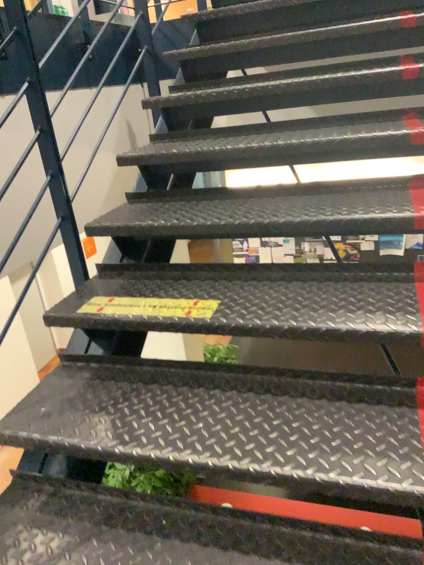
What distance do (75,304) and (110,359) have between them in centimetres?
20

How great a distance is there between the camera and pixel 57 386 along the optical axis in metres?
1.32

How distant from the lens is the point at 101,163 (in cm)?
341

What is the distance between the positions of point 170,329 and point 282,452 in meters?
0.43

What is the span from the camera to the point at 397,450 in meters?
0.94

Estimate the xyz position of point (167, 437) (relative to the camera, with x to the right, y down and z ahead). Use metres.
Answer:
(-0.10, 0.36, 1.06)

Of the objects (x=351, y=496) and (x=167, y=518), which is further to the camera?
(x=167, y=518)

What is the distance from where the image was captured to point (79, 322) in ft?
4.30

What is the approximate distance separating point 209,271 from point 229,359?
35cm

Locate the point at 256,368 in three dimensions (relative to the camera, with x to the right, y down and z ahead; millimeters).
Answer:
(118, 240, 1229)

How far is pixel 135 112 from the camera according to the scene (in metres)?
3.70

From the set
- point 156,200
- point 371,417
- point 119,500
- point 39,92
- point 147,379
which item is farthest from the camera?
point 156,200

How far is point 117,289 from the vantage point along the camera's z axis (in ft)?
4.77

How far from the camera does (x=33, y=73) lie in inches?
54.1

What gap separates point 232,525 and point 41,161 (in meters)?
1.15

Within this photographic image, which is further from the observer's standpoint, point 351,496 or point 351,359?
point 351,359

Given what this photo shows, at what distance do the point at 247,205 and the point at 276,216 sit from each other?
13 cm

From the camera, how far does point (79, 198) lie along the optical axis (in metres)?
3.25

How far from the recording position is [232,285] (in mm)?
1371

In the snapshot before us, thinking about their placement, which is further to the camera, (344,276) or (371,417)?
(344,276)

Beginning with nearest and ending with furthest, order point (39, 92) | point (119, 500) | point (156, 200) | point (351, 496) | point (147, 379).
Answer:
1. point (351, 496)
2. point (119, 500)
3. point (147, 379)
4. point (39, 92)
5. point (156, 200)

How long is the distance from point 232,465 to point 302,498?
0.50 feet

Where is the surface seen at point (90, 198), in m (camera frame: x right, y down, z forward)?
(-0.86, -0.55, 3.36)
